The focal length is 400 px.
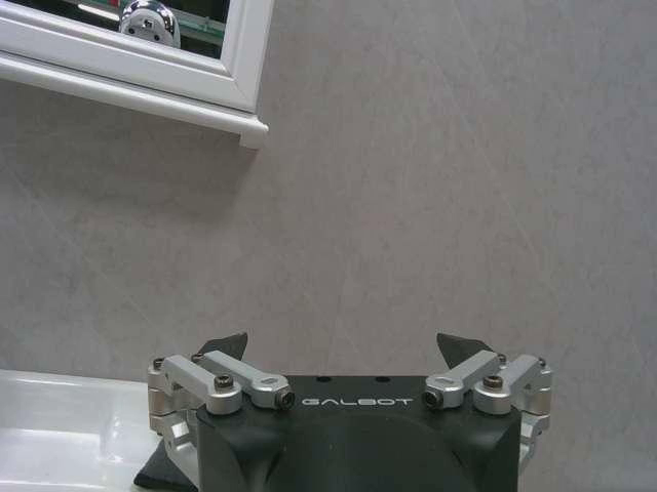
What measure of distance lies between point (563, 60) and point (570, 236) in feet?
0.968

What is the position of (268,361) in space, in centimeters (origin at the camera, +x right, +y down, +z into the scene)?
(-8.3, 17.2, 59.5)

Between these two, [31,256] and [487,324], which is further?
[487,324]

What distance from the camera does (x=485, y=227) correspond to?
0.650 meters

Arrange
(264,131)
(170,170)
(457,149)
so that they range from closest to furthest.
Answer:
1. (264,131)
2. (170,170)
3. (457,149)

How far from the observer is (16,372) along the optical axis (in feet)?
1.689

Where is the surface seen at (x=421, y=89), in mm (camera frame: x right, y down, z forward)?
(150, -242, 609)

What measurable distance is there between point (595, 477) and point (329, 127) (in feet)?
2.660

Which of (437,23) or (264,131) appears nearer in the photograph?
(264,131)

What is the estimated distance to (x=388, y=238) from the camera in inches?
24.34

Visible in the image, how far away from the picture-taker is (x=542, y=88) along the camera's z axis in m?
0.652

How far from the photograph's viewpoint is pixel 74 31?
40.9cm

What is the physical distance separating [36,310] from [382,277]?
0.484m

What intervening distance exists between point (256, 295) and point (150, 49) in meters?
0.337

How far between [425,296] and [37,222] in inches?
22.13

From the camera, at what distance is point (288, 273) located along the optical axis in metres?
0.590

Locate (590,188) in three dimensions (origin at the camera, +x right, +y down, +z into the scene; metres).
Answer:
(0.465, -0.102, 0.686)

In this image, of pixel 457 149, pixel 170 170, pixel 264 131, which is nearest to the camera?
pixel 264 131

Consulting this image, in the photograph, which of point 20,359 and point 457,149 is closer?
point 20,359

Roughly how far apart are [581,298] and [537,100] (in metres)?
0.355

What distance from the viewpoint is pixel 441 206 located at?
632 millimetres

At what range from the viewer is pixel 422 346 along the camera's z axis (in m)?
0.645

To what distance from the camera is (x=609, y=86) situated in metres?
0.678
